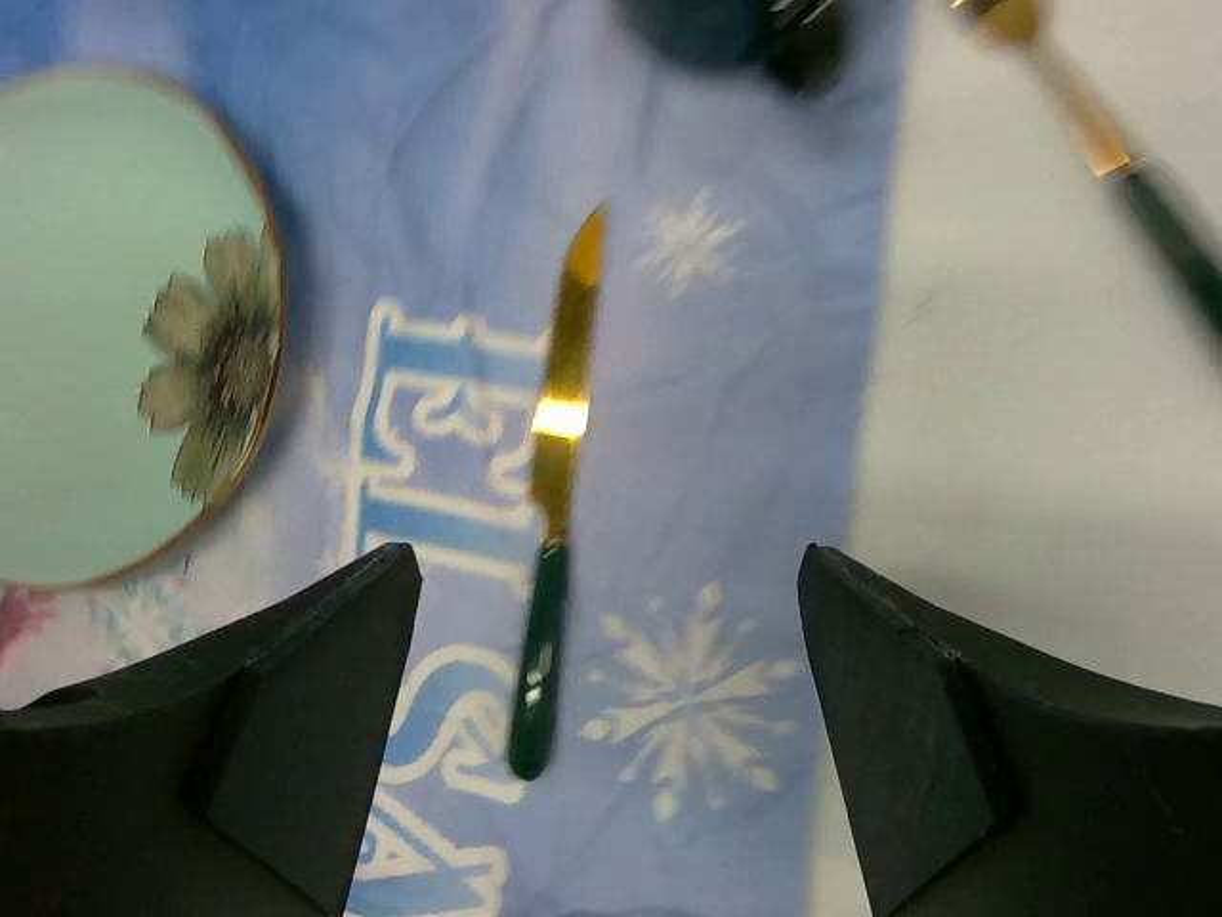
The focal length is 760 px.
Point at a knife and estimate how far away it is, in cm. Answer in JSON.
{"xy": [552, 501], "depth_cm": 25.7}
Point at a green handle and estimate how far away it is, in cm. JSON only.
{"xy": [1171, 226], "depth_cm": 22.2}
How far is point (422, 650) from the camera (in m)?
0.264
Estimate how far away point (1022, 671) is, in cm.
8.2
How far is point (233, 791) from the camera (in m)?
0.080
